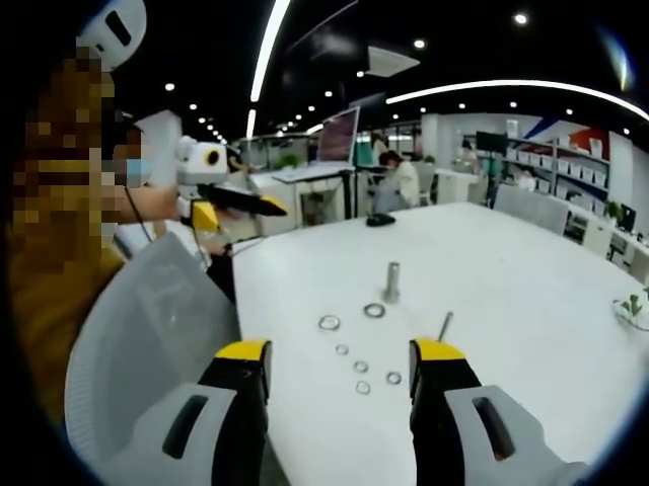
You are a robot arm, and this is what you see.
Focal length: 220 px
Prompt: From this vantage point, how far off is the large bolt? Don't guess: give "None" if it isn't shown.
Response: approx. 12.8 in

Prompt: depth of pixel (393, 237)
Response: approx. 23.6 in

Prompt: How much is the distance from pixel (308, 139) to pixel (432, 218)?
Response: approx. 194.1 in

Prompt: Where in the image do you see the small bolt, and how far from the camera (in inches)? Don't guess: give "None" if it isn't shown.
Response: (444, 326), 8.8 in

